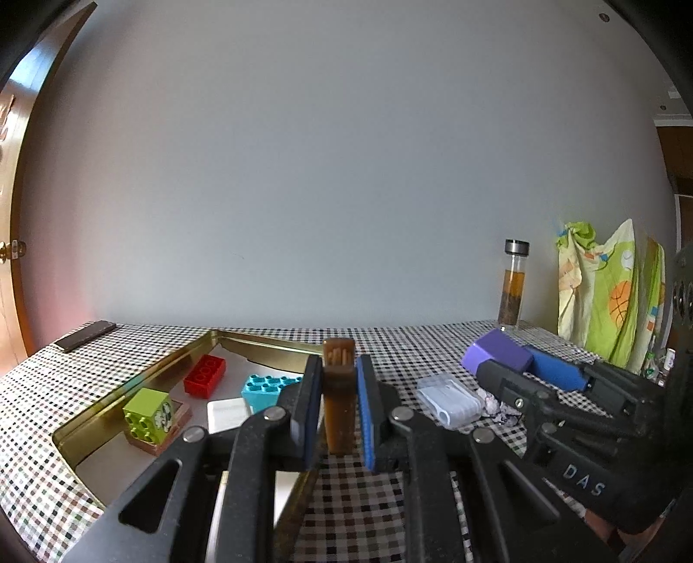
What's the depth of the brown comb at <339, 390> in this frame (cm)? 11.6cm.
does the gold tray at <143, 381> exceed 40cm in distance from the camera
Reply YES or NO. NO.
Of the spot at pixel <140, 360> and the spot at pixel <321, 134>, which one is farther from the camera? The spot at pixel <321, 134>.
Depth estimate for the spot at pixel <271, 279>, please. In cm, please. 50.8cm.
Tell me how far it is between the gold tray at <143, 381> and the brown comb at <339, 390>. In cm, please. 22.7cm.
Looking at this photo, is the spot at pixel <409, 343> or the spot at pixel <192, 367> farther from where the picture was taken? The spot at pixel <409, 343>.
Estimate the camera's range to the spot at pixel <349, 256>. In cm, please. 51.7cm.
What's the distance from my viewpoint to the spot at pixel <498, 193> (cm)? 53.0cm.
